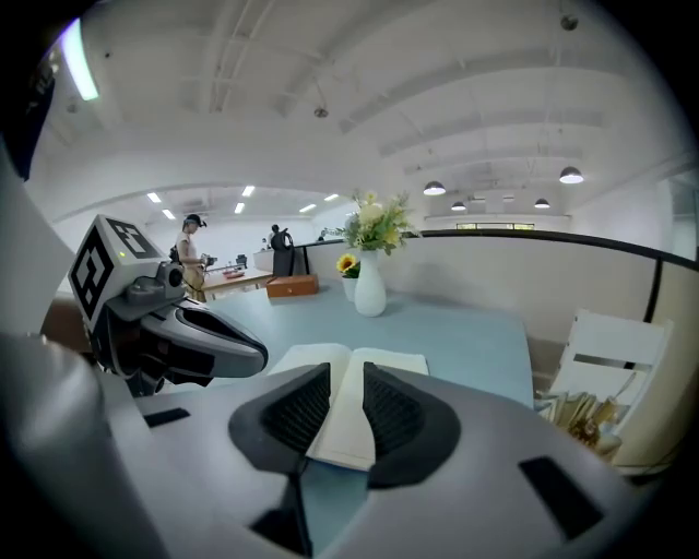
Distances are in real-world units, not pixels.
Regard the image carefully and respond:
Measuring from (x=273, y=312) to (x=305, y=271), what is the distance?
72.7 cm

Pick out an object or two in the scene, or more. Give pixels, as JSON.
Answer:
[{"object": "black rail", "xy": [590, 241]}]

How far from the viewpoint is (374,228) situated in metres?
0.381

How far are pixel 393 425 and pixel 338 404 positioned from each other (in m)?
0.181

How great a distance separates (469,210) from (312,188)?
14.255 feet

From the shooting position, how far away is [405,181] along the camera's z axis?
4.400 m

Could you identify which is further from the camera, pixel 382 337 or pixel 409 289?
pixel 409 289

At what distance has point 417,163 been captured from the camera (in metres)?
3.544

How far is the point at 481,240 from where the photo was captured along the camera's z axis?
44.4cm

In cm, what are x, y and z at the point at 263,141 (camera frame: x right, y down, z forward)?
(-138.6, -233.3, 203.0)

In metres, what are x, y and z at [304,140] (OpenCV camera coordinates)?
(-0.826, -2.685, 2.463)

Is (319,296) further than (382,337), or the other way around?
(319,296)

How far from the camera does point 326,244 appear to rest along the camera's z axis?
1.039m

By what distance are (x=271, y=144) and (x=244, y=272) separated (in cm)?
221.3

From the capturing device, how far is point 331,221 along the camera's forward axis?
569.6 centimetres

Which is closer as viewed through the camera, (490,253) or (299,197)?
(490,253)

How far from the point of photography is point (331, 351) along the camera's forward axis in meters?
0.325

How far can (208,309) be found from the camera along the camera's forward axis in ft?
0.462
